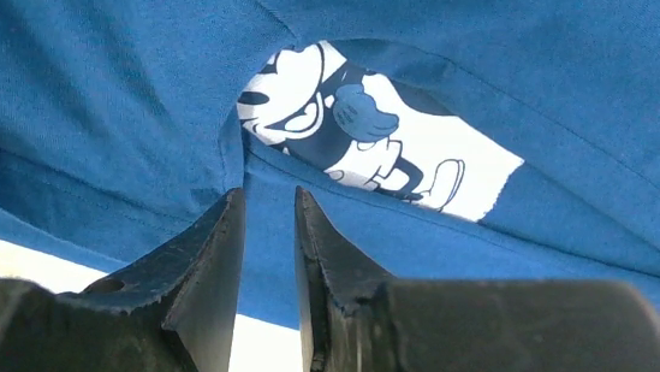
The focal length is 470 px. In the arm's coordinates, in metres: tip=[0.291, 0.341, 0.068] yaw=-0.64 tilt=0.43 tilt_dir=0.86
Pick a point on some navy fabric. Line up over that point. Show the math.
Navy fabric: at (89, 6)
Going straight down, the gripper lands at: (269, 133)
Offset right in the image: about -0.060 m
Offset up in the image: about 0.054 m
Image right, in the arm's axes = (cos(yaw), sin(yaw)) = (cos(-0.64), sin(-0.64)) = (0.802, -0.597)
Image up, in the arm's axes = (-sin(yaw), cos(yaw)) = (0.597, 0.802)
Move = offset right * image right + offset up * image up = -0.060 * (0.802, -0.597) + 0.054 * (0.597, 0.802) = (-0.016, 0.079) m
Goal = tip + move = (0.291, 0.341) + (-0.016, 0.079) = (0.275, 0.420) m
Length of the move = sqrt((-0.016)^2 + 0.079^2) = 0.081 m
Lined up before moving (within 0.02 m)? 0.081 >= 0.02, so no
